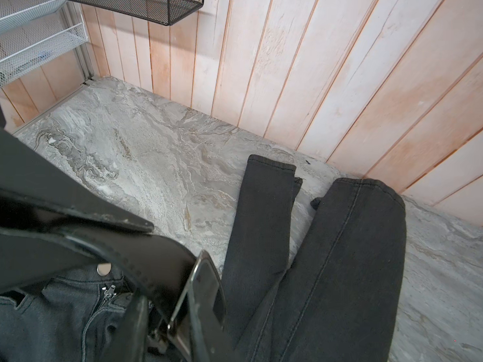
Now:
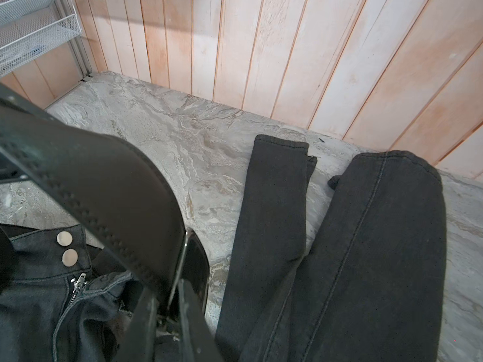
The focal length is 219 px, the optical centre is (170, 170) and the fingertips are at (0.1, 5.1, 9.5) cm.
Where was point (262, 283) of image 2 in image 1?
[249, 292]
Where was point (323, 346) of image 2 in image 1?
[297, 348]
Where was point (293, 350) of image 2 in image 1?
[273, 351]
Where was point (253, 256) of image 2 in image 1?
[242, 268]
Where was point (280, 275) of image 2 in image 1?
[265, 286]
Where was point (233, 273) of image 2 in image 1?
[224, 283]
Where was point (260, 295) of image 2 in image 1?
[247, 303]
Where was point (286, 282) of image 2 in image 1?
[270, 293]
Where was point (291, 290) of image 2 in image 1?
[274, 300]
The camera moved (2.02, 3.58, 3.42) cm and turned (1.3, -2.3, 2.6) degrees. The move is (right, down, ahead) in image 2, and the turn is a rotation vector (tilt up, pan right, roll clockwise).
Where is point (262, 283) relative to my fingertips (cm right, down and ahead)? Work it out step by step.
Match in image 1: (249, 292)
Lens distortion: small, but non-square pixels can throw off triangulation
Depth by eye: about 29.5 cm
Right of the camera: about 12.5 cm
Down from the camera: about 14.2 cm
From the fingertips = (right, down, depth) - fingertips = (12.5, 14.2, 29.5) - (0.1, 5.1, 9.5) = (12.4, 9.1, 20.0) cm
Between the fingers? no
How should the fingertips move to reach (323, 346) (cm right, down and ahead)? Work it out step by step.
Match in image 1: (297, 348)
Lens distortion: small
Without the rotation = (297, 348) rotated by (-1.3, 2.3, -2.6) degrees = (320, 355)
Disparity in y = 355 - 346 = 9 px, too small to triangulate
Depth by eye: about 24.6 cm
Right of the camera: about 17.3 cm
Down from the camera: about 18.5 cm
From the fingertips = (right, down, depth) - fingertips = (17.3, 18.5, 24.6) - (0.1, 5.1, 9.5) = (17.2, 13.4, 15.1) cm
Between the fingers? no
